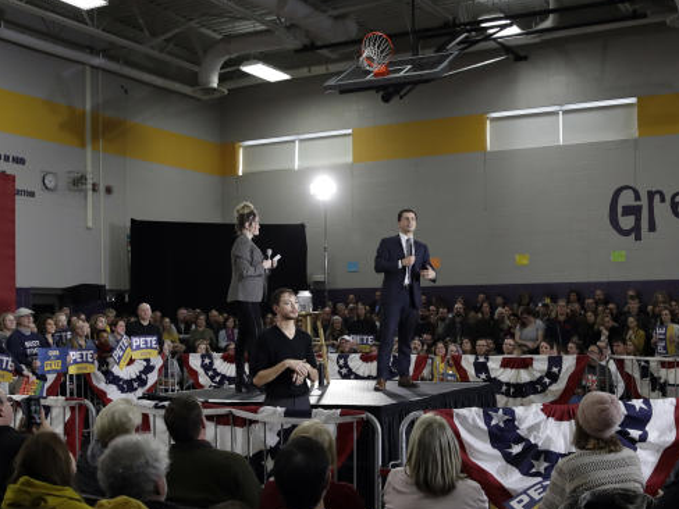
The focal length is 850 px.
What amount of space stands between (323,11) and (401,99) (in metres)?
2.85

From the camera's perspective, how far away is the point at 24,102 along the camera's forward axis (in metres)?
15.7

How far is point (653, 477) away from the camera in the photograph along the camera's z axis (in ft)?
17.1

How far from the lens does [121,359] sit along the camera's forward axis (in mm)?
10298

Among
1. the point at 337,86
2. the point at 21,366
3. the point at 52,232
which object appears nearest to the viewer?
the point at 21,366

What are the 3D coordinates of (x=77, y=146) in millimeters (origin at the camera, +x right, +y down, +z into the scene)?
(-4844, -1973, 16659)

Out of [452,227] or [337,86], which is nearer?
[337,86]

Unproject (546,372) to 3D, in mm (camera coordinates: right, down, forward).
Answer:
(2572, 1458, 10348)

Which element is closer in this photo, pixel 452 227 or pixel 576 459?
pixel 576 459

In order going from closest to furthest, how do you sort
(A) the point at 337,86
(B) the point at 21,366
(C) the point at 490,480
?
1. (C) the point at 490,480
2. (B) the point at 21,366
3. (A) the point at 337,86

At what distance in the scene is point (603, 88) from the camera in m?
15.2

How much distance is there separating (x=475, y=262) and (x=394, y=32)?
14.6ft

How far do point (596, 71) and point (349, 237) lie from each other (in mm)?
5792

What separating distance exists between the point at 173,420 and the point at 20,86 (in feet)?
44.6

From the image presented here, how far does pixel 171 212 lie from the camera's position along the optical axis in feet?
60.2

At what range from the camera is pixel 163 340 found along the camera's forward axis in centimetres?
1354

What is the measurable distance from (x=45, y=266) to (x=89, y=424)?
7996 millimetres

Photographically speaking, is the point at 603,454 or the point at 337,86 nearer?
the point at 603,454

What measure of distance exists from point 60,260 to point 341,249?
537cm

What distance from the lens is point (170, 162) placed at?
18.4 m

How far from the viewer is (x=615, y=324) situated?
13.1 meters

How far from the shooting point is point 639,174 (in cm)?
1468

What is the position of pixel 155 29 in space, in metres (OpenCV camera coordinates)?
(-3.43, -4.19, 16.89)
